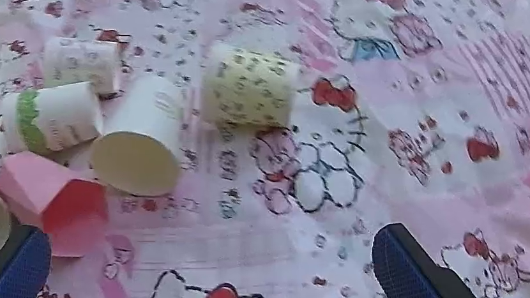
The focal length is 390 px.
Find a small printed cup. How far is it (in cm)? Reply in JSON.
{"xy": [136, 156], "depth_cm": 28.6}
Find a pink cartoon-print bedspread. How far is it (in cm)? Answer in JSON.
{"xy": [501, 93], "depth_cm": 27.9}
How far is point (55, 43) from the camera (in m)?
0.378
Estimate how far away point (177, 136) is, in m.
0.303
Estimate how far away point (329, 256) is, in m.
0.247
